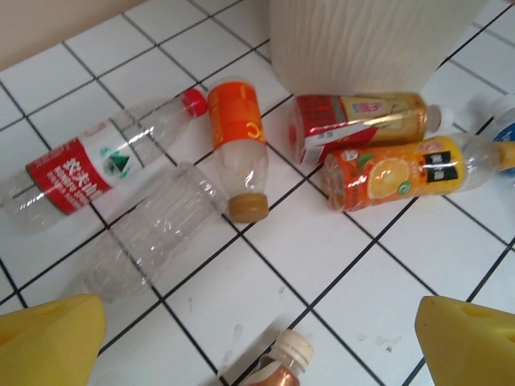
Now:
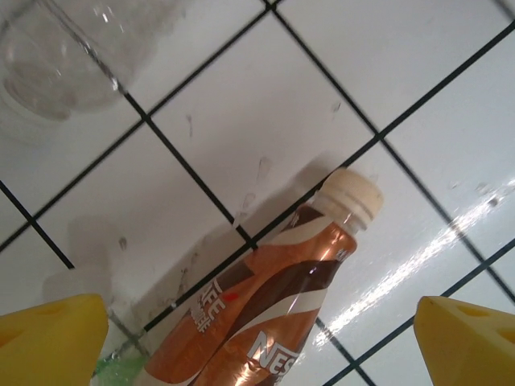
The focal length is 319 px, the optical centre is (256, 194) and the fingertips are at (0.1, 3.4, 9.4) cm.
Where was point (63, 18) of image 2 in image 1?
[119, 241]
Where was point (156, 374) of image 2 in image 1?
out of view
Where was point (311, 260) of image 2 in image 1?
out of view
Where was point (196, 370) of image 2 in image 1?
out of view
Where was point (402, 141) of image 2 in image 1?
[324, 310]
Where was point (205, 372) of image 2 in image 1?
out of view
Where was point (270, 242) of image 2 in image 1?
[243, 383]
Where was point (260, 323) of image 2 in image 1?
out of view
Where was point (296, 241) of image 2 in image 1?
[260, 380]
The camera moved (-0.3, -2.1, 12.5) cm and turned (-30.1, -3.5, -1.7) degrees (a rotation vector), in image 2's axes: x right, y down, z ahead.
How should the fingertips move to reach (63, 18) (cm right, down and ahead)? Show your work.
Same point in image 1: (119, 241)
Lens distortion: small
Corrected for the turn = (119, 241) rotated by (30.1, 3.5, 1.7) degrees = (135, 64)
Disparity in x = 135 − 63 = 72 px
Pixels from centre = 135 − 256 = -121 px
Depth = (focal length × move right − pixels from centre × move ahead) / disparity = (319 × (-0.3) − (-121) × 12.5) / 72 = (-95.7 − (-1512.5)) / 72 = 1416.8 / 72 = 19.7 cm
Right of the camera ≈ -12.1 cm
Down from the camera ≈ -11.1 cm
Offset = (right, down, depth) − fingertips = (-12.1, -11.1, 19.7) − (0.1, 3.4, 9.4) = (-12.2, -14.5, 10.3) cm
Between the fingers? no
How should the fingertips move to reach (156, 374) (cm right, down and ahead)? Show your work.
Same point in image 1: out of view, so can't triangulate
Estimated depth ≈ 15.2 cm
Right of the camera = (x − centre x) × depth / focal length = (156 − 256) × 15.2 / 319 = -4.8 cm
Down from the camera = (y − centre y) × depth / focal length = (374 − 194) × 15.2 / 319 = 8.6 cm
Offset = (right, down, depth) − fingertips = (-4.8, 8.6, 15.2) − (0.1, 3.4, 9.4) = (-4.9, 5.2, 5.8) cm
Between the fingers? no
